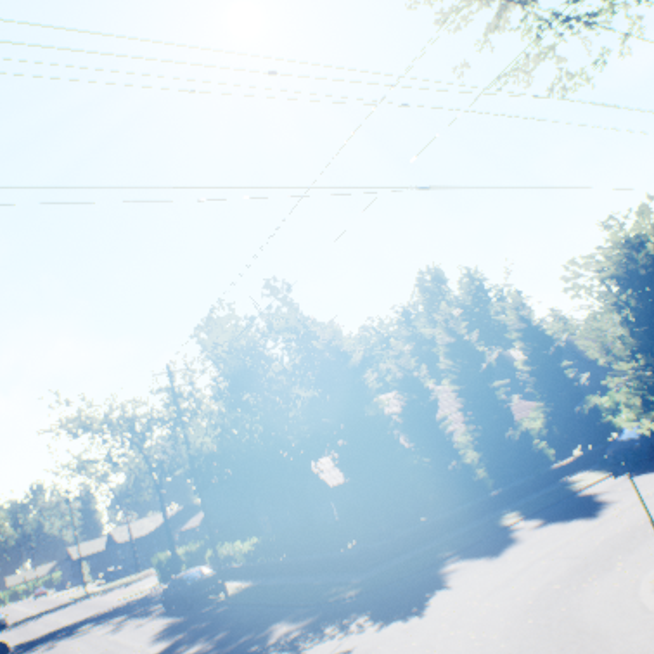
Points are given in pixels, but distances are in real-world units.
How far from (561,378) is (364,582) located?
779 inches

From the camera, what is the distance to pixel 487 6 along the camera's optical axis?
18881 millimetres

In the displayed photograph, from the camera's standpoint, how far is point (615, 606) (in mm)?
11065

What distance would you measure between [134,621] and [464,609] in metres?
22.9

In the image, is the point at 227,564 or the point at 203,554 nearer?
the point at 227,564

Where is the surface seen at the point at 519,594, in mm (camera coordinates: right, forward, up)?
(4446, 13574, -6231)

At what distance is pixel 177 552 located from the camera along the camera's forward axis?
158 ft

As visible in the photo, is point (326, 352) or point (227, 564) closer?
point (326, 352)

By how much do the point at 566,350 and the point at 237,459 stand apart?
50.9m

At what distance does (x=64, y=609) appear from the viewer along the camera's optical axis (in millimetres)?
52602

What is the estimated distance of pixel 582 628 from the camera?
1051 cm

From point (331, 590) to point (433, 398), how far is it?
1070 centimetres

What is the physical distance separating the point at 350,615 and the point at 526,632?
6.82 meters

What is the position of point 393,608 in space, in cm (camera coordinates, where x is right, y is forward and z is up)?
(178, 1587, -779)

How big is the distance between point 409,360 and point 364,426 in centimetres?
504

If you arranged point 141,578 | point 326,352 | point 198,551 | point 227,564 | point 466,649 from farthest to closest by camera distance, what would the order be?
point 141,578
point 198,551
point 227,564
point 326,352
point 466,649

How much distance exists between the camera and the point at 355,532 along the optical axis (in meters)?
24.8

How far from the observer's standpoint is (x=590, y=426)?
1312 inches

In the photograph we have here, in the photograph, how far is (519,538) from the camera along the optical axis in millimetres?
19561

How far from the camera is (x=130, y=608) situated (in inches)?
1426

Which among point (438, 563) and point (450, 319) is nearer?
point (438, 563)

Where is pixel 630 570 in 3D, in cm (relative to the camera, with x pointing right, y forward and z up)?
(658, 1288, -530)

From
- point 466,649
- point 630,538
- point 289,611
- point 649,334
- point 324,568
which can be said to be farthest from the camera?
point 324,568
